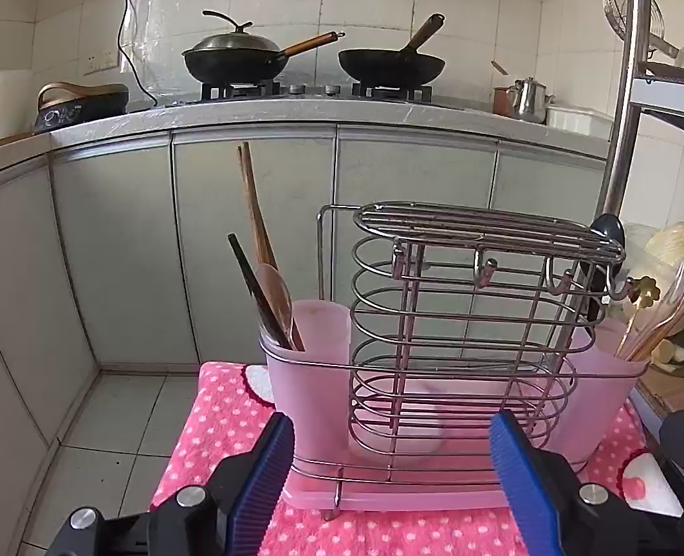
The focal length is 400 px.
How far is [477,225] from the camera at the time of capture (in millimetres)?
203

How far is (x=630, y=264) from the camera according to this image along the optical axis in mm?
445

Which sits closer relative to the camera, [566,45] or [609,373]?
[609,373]

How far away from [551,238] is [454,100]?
1.37 m

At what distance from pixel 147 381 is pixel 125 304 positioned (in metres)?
0.27

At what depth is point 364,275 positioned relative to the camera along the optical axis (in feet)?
3.37

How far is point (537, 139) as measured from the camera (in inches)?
34.61

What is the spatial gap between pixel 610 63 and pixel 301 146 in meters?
0.94

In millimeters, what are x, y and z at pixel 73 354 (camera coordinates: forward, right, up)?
(976, -815, -201)

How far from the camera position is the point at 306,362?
225 mm

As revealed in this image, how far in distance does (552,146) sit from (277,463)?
41.37 inches

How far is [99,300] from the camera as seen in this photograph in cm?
100.5

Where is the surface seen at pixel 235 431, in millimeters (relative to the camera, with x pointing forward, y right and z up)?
(361, -109, -148)

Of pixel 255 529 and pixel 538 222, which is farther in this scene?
pixel 538 222

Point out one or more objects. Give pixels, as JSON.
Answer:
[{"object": "utensil holder", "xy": [450, 358]}]

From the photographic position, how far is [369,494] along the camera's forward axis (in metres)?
0.27

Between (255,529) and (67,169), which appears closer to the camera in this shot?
(255,529)

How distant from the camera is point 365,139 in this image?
0.88 metres
